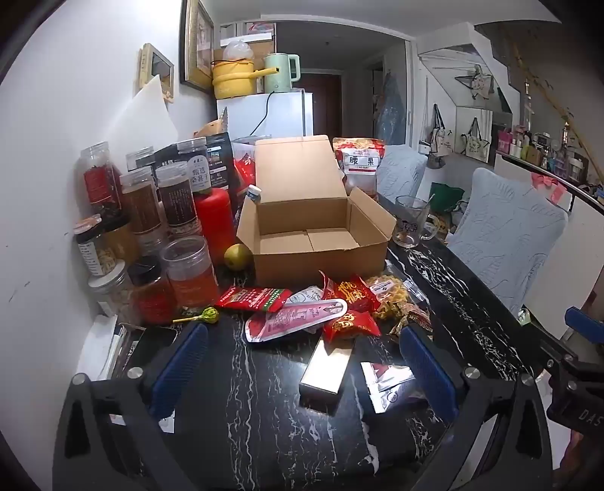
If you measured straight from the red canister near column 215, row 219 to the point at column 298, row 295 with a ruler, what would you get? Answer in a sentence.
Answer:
The distance of the red canister near column 215, row 219 from the point at column 298, row 295 is about 23.0 centimeters.
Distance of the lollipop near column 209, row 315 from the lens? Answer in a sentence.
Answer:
In camera coordinates, the lollipop near column 209, row 315 has a depth of 33.7 centimeters.
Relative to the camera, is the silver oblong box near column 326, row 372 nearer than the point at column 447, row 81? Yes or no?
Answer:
yes
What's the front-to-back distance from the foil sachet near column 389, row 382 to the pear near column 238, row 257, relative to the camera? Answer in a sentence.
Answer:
Measured from the camera, the pear near column 238, row 257 sits behind the foil sachet near column 389, row 382 by 23.8 centimeters.
